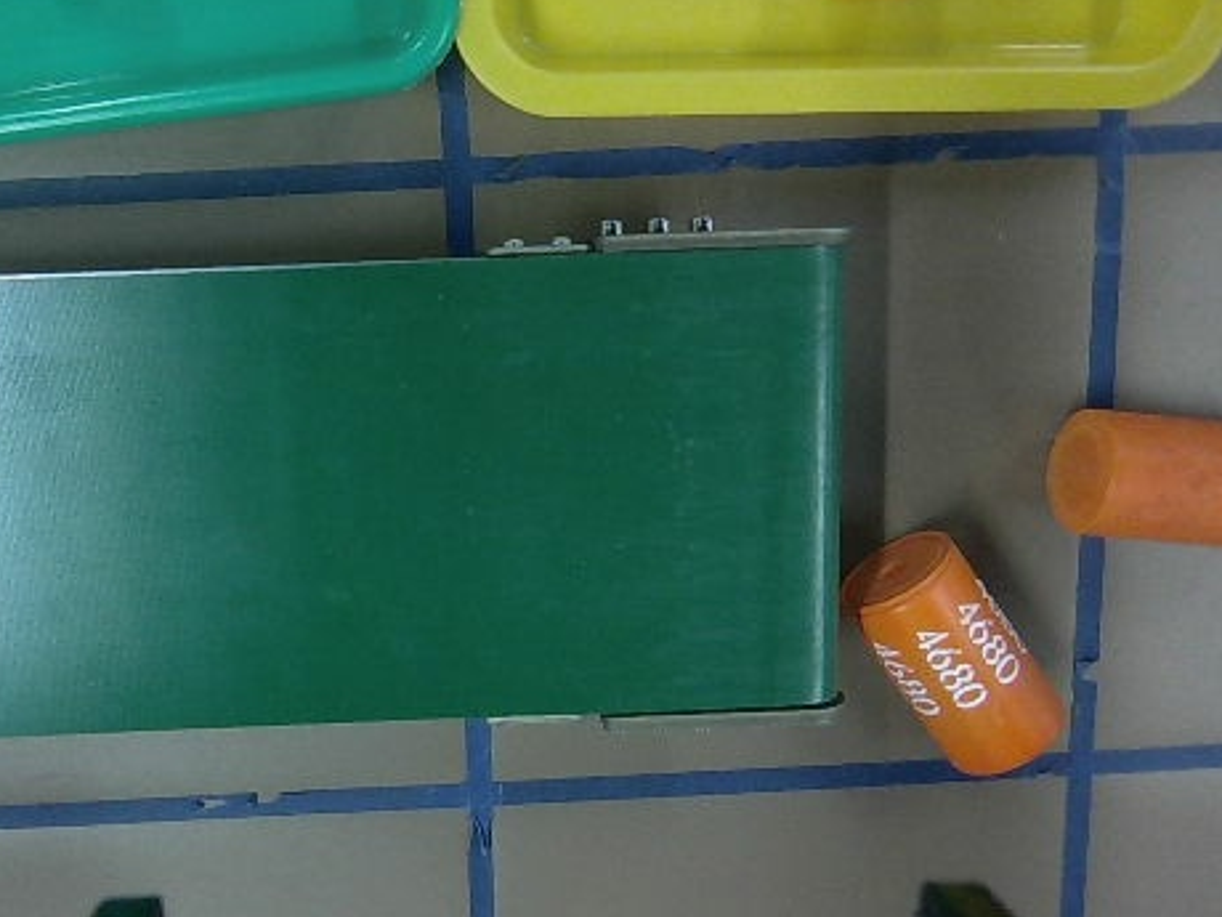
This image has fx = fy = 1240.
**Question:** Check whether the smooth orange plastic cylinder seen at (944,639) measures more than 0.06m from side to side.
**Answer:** nope

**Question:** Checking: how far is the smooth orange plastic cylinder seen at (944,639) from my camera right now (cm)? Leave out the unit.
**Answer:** 43.1

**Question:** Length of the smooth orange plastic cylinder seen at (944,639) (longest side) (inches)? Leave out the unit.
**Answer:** 3.5

